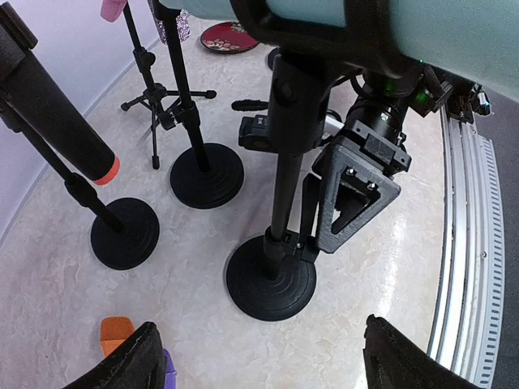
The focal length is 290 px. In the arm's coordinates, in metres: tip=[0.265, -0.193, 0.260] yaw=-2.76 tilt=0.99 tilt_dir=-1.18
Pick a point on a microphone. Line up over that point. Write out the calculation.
Microphone: at (29, 91)
Spot straight below the gripper: (268, 345)
Offset right in the image ≈ -0.150 m
Offset up in the image ≈ 0.126 m
Image right, in the arm's axes = (cos(yaw), sin(yaw)) = (cos(-2.76), sin(-2.76)) = (-0.928, -0.372)
Image up, in the arm's axes = (-sin(yaw), cos(yaw)) = (0.372, -0.928)
Move = offset right · image right + offset up · image up = -0.150 · (-0.928, -0.372) + 0.126 · (0.372, -0.928) = (0.186, -0.061) m
Target = tip + move = (0.265, -0.193) + (0.186, -0.061) = (0.451, -0.254) m
Length of the move = √(0.186² + (-0.061)²) = 0.196 m
Lined up before moving (within 0.02 m)? 0.196 ≥ 0.02, so no
